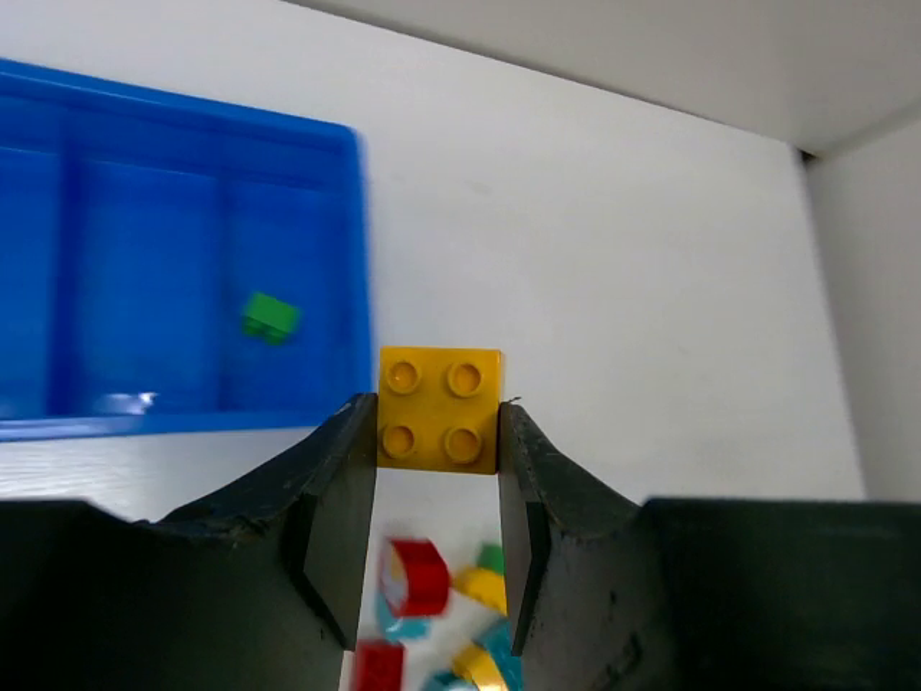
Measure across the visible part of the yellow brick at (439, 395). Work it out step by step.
True size ≈ 3.0 cm
Edges: (436, 470), (441, 349)
Size in pixels = √((441 − 436)² + (470 − 349)²) = 121 px
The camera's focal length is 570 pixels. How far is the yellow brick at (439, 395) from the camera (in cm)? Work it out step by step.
Distance = focal length × true size / size in pixels = 570 × 3.0 / 121 = 14.1 cm
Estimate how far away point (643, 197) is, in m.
0.624
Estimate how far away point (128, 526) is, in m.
0.041
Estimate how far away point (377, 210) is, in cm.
46.9
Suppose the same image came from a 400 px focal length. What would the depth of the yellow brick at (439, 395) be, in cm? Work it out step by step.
Distance = focal length × true size / size in pixels = 400 × 3.0 / 121 = 9.9 cm
